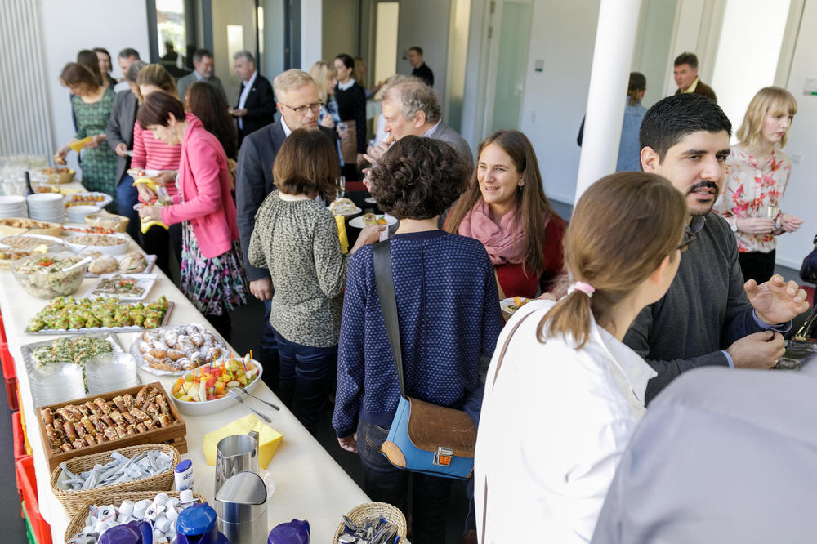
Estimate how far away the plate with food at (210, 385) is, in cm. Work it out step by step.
Endpoints: (171, 398), (262, 367)
True span: about 30.3 cm
Span in pixels = sqrt((262 - 171)^2 + (398 - 367)^2) = 96 px
Focal length: about 590 px
Distance from the camera = focal length * true span / span in pixels = 590 * 30.3 / 96 = 186.2 cm
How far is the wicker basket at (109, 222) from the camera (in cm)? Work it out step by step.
Endpoints: (85, 217), (128, 224)
True span: about 26.4 cm
Span in pixels = sqrt((128 - 85)^2 + (224 - 217)^2) = 44 px
Distance from the camera = focal length * true span / span in pixels = 590 * 26.4 / 44 = 354.0 cm
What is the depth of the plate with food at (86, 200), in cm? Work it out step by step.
Endpoints: (65, 199), (113, 199)
True span: about 32.6 cm
Span in pixels = 113 - 65 = 48 px
Distance from the camera = focal length * true span / span in pixels = 590 * 32.6 / 48 = 400.7 cm
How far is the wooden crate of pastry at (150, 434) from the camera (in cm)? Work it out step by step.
Endpoints: (42, 446), (182, 417)
True span: about 37.8 cm
Span in pixels = sqrt((182 - 42)^2 + (446 - 417)^2) = 143 px
Distance from the camera = focal length * true span / span in pixels = 590 * 37.8 / 143 = 156.0 cm
